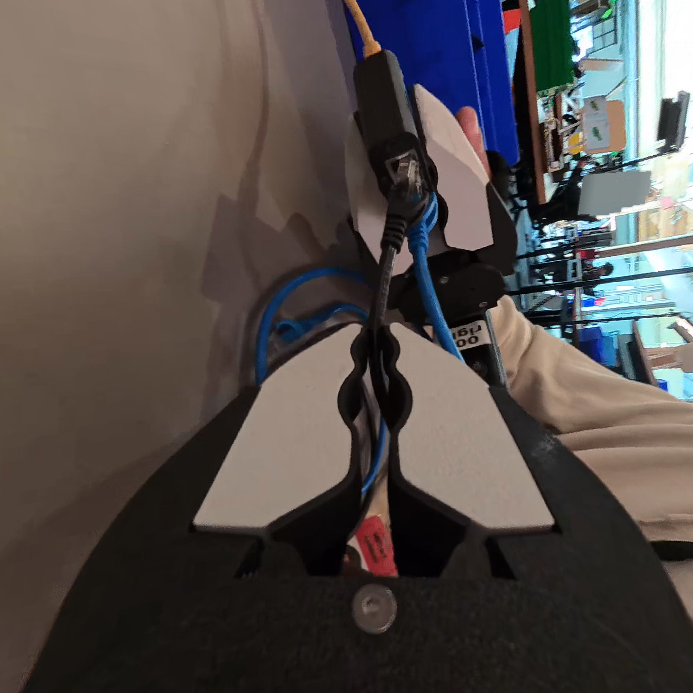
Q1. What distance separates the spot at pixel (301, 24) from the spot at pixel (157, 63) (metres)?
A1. Approximately 0.148 metres

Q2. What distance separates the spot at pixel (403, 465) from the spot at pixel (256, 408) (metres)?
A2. Approximately 0.038 metres

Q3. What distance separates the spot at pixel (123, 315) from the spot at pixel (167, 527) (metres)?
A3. Approximately 0.123 metres

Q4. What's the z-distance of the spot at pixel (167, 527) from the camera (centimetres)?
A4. Approximately 6.5 centimetres

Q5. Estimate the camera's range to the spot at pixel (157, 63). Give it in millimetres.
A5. Approximately 184 millimetres

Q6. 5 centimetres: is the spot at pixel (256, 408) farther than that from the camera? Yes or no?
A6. Yes

